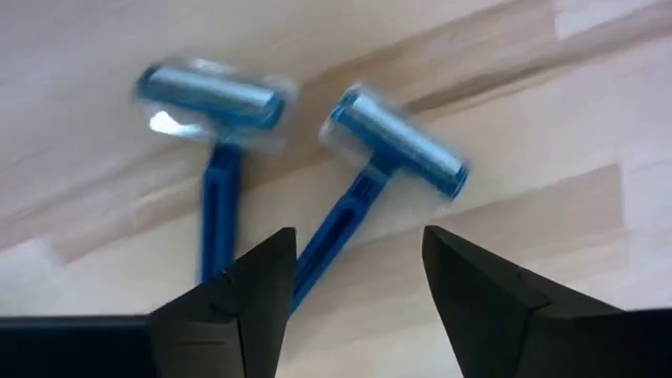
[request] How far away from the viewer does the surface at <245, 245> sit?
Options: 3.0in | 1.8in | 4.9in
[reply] 4.9in
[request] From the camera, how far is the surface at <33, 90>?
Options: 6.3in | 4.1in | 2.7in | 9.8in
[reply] 4.1in
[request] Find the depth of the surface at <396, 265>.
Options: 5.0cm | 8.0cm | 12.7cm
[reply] 12.7cm
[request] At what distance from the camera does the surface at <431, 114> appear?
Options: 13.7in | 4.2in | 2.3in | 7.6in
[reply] 4.2in
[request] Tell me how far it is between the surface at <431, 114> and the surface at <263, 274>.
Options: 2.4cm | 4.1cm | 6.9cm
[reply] 6.9cm
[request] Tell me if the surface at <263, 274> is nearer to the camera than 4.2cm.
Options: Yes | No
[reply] No
